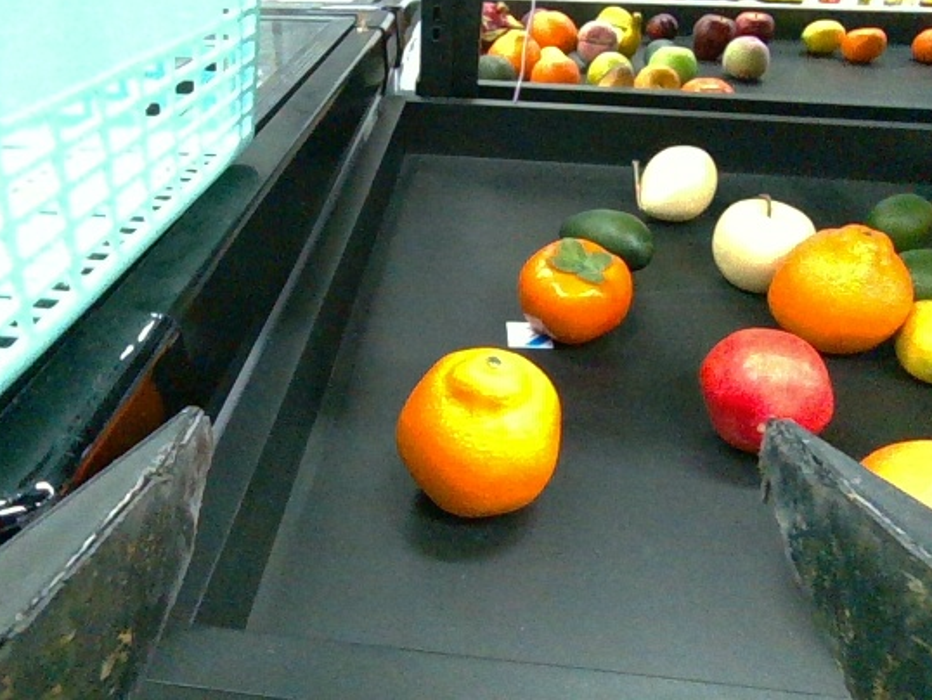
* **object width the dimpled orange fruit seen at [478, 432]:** 9.5 cm
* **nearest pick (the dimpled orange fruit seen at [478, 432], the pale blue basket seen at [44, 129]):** The pale blue basket
